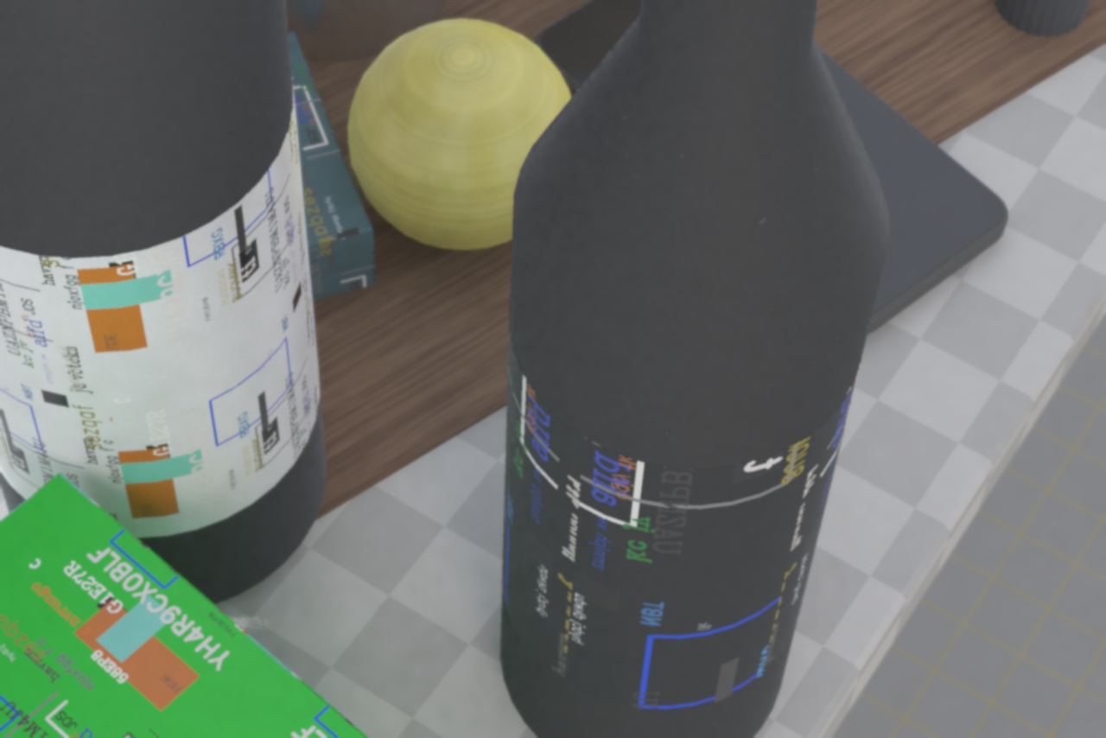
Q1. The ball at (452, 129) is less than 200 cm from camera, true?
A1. Yes

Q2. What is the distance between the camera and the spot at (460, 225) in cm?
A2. 65.4

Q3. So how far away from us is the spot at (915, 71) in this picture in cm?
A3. 73.8

